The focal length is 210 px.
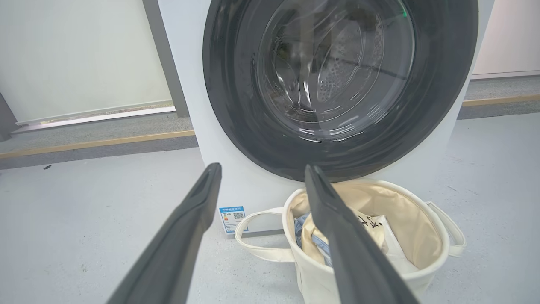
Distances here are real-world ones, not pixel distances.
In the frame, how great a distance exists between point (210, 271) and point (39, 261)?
594 mm

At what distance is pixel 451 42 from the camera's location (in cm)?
35.3

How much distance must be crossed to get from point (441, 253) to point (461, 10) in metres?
0.407

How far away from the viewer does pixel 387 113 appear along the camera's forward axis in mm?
442

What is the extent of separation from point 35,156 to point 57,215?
0.615 meters

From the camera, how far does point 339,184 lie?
536 mm

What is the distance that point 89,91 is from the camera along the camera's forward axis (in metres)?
1.266

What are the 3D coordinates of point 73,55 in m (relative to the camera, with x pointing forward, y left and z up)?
(1.146, 1.136, 0.557)

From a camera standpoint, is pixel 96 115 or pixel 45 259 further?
pixel 96 115

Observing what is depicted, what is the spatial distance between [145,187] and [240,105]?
77.7cm

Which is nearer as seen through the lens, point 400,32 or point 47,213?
point 400,32

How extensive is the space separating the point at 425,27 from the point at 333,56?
0.164 metres

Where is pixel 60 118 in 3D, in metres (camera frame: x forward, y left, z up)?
(1.322, 1.380, 0.220)

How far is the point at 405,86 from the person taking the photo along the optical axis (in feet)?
1.359

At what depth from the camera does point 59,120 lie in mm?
1319

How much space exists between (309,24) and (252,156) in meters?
0.285

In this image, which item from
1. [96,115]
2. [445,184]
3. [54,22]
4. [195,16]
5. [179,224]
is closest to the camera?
[179,224]

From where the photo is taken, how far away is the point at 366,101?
46.8 centimetres

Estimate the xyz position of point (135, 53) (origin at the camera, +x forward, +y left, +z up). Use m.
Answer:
(1.176, 0.780, 0.567)

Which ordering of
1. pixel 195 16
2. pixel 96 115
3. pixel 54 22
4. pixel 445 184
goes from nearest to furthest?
pixel 195 16 → pixel 445 184 → pixel 54 22 → pixel 96 115

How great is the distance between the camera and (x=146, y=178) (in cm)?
99.9

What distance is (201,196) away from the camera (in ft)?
0.286
